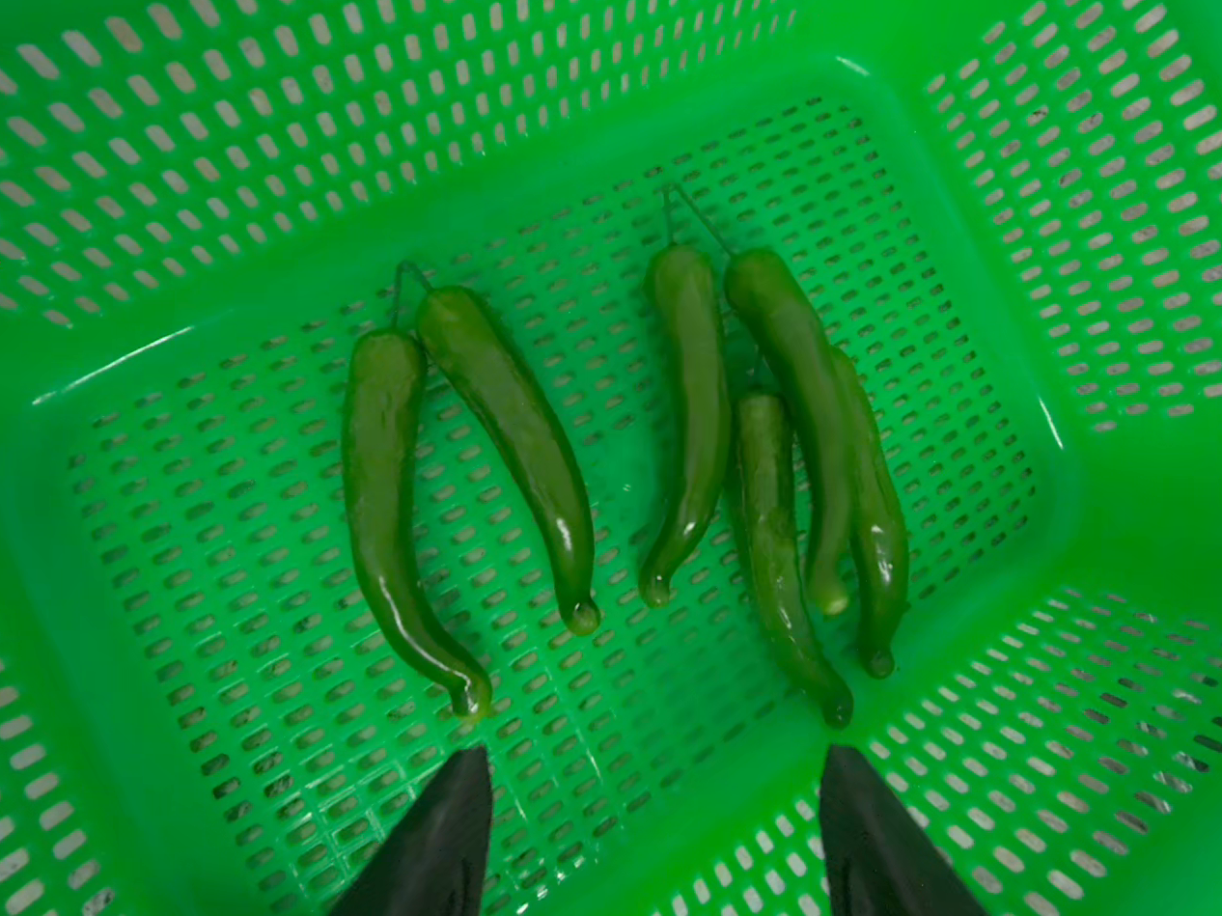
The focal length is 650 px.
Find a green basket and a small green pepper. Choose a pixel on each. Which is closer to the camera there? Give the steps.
Green basket: at (124, 101), depth ≈ 13.0 cm
Small green pepper: at (389, 362), depth ≈ 17.6 cm
Compare the depths: 13.0 < 17.6
Closer: green basket
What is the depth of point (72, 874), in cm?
14.9
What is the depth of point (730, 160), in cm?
22.6
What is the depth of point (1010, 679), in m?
0.201
